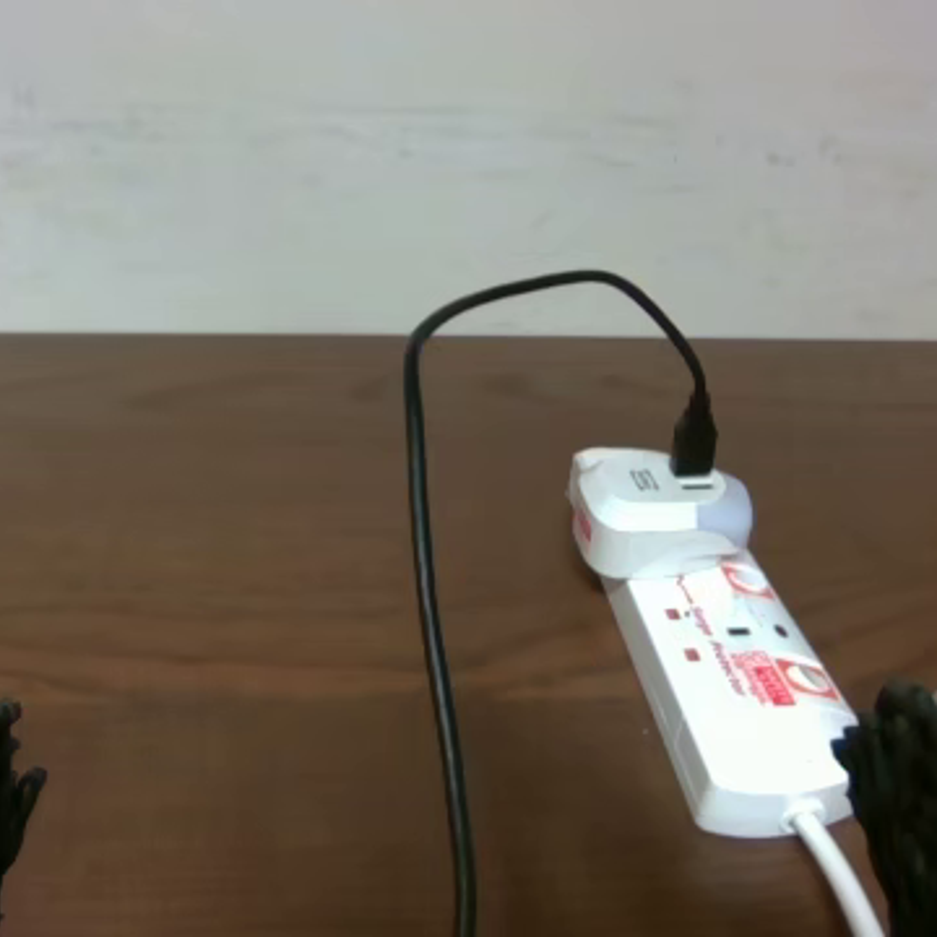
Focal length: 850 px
Q: How far sideways must you move the gripper to be aligned with the socket @ (x=735, y=662)?
A: right: 11.6 cm
Q: Is the gripper currently to the right of the white adapter @ (x=659, y=508), so that it must move left? Reply YES or NO.
A: NO
Q: What forward advance puts the fingertips level with the socket @ (x=735, y=662)?
A: 18.0 cm
Q: What is the forward (approach-axis) distance from the jaw tips to the white adapter @ (x=659, y=508)?
A: 22.7 cm
